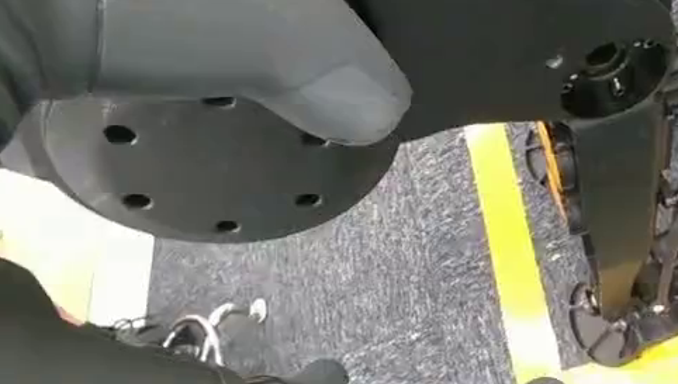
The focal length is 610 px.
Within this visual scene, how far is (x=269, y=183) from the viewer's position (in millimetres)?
229

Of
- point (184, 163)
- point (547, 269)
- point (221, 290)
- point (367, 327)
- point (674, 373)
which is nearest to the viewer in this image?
point (184, 163)

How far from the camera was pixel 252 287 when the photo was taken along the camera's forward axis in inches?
52.69

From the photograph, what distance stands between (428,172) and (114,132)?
2.787 ft

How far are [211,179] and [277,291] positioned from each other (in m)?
1.060

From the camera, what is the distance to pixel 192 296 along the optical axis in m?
1.542

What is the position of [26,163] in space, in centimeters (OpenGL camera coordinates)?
(-10.7, 0.9, -22.4)

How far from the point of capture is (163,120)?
0.198m

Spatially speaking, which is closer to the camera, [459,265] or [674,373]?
[674,373]

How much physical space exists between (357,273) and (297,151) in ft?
2.882

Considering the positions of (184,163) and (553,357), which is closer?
(184,163)

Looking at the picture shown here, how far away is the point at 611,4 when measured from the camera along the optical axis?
0.248 metres

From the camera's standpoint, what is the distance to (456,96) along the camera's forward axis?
271 mm

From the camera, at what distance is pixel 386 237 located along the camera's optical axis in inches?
41.42

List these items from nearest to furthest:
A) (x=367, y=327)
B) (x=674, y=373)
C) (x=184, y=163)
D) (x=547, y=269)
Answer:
(x=184, y=163)
(x=674, y=373)
(x=547, y=269)
(x=367, y=327)

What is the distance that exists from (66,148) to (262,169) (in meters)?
0.062

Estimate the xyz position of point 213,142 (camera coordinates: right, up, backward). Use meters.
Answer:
(-0.040, 0.016, -0.208)

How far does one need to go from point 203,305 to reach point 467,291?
2.631 feet

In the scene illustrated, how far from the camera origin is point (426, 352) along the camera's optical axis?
90.5 centimetres

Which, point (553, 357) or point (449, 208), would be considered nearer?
point (553, 357)

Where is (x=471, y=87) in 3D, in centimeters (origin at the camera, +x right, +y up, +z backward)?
(6.0, 4.6, -27.0)

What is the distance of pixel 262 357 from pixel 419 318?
16.67 inches

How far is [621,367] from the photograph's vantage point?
2.176ft
